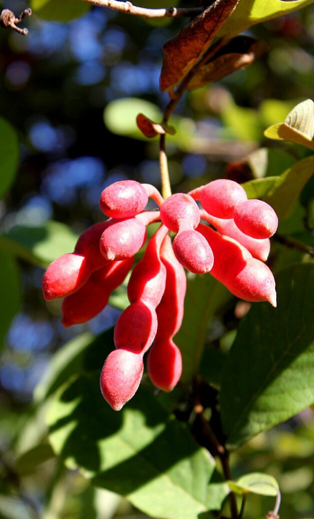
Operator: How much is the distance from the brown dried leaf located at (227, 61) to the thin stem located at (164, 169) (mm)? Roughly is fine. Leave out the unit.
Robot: 37
